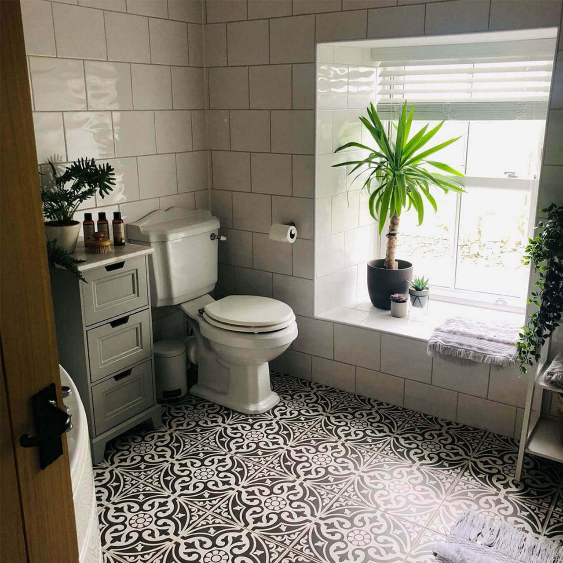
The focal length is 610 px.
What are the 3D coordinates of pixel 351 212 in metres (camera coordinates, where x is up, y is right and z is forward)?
(0.39, 0.39, 3.43)

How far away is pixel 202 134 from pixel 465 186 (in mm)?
1466

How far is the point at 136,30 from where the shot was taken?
116 inches

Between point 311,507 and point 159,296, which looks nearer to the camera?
point 311,507

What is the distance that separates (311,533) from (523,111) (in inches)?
86.9

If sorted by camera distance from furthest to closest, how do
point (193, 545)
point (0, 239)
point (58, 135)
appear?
point (58, 135)
point (193, 545)
point (0, 239)

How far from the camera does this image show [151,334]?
279 centimetres

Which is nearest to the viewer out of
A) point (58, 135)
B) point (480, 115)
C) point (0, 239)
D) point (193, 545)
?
point (0, 239)

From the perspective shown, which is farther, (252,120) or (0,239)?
(252,120)

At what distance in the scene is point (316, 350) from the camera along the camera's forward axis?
3.32 m

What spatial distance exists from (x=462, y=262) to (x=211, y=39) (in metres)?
1.83

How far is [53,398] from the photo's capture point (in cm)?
104

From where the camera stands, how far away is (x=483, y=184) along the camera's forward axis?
127 inches

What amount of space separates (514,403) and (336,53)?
1.88 metres

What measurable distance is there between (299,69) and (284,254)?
947 millimetres

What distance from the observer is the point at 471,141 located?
3.25m

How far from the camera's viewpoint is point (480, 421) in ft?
9.33

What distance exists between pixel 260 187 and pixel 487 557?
206cm

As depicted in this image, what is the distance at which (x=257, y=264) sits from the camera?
3.42 metres

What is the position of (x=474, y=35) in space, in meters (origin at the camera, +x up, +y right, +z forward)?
(1.05, 0.82, 2.61)

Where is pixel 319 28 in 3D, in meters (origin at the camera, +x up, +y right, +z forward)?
(1.20, 0.18, 2.92)

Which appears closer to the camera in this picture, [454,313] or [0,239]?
[0,239]

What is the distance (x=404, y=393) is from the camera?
10.00ft
